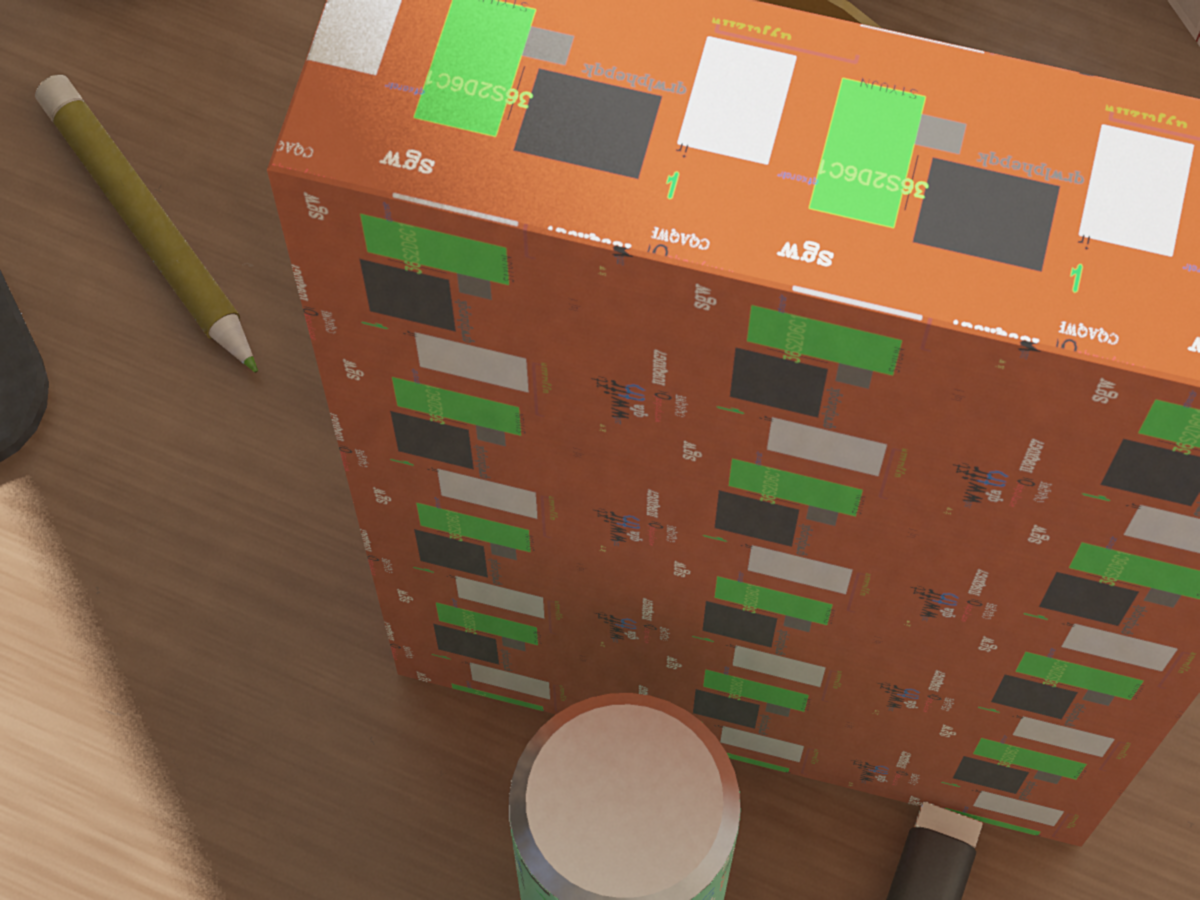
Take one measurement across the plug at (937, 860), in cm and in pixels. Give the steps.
True size ≈ 1.9 cm
Edges: (903, 850), (969, 871)
Size in the image = √((969 - 903)² + (871 - 850)²) = 69 px
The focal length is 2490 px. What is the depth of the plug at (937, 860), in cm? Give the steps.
Depth = focal length × true size / size in the image = 2490 × 1.9 / 69 = 68.6 cm
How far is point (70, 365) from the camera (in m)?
0.76
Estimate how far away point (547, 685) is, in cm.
68.8
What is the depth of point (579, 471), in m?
0.53
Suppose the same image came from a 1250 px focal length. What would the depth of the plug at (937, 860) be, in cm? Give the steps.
Depth = focal length × true size / size in the image = 1250 × 1.9 / 69 = 34.4 cm
